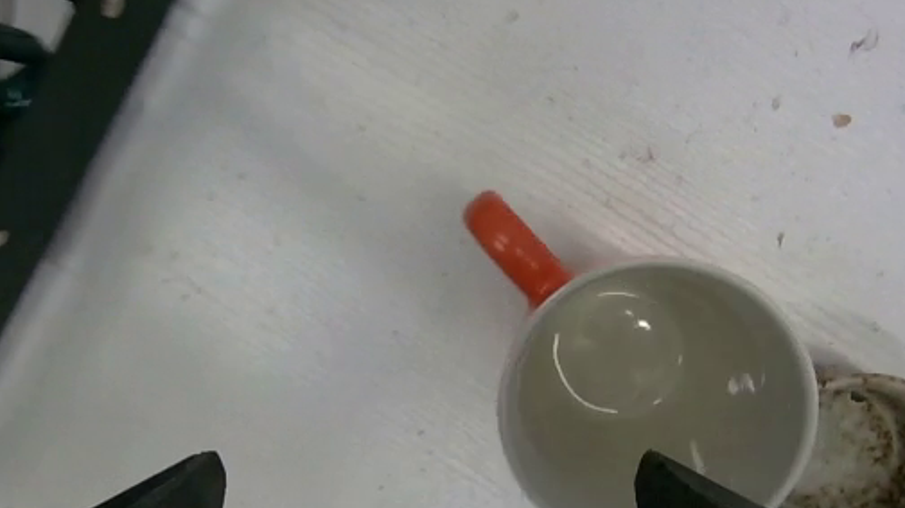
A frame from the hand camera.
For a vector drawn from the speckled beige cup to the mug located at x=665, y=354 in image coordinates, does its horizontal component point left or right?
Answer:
left
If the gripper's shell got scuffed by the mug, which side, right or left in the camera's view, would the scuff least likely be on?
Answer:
left
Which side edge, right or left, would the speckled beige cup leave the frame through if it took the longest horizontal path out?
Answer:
left
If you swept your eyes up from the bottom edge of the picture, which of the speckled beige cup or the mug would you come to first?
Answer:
the speckled beige cup
